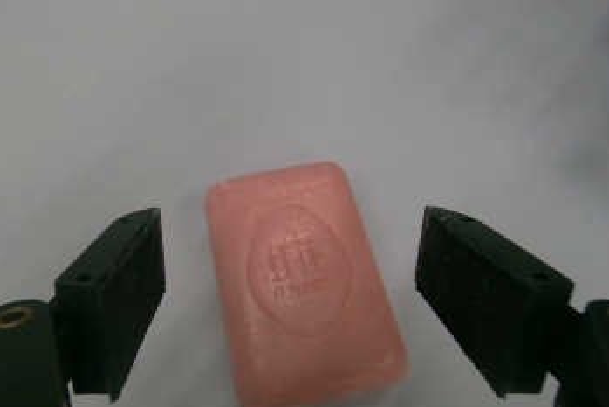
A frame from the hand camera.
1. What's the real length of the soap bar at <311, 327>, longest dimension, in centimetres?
~7.4 centimetres
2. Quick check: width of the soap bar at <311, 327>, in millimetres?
~51 millimetres
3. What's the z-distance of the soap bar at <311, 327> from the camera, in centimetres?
~11.4 centimetres
